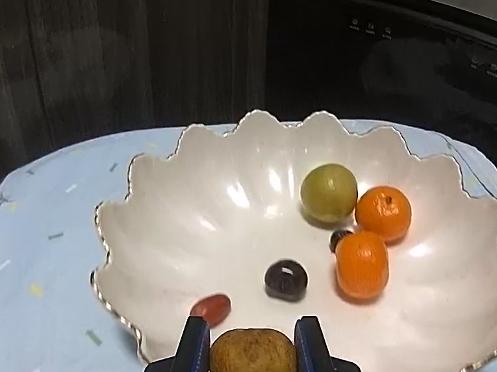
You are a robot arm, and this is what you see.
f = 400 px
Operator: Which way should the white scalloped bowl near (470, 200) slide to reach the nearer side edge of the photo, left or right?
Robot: Right.
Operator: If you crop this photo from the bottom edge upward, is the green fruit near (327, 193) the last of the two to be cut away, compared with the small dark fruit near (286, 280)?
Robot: Yes.
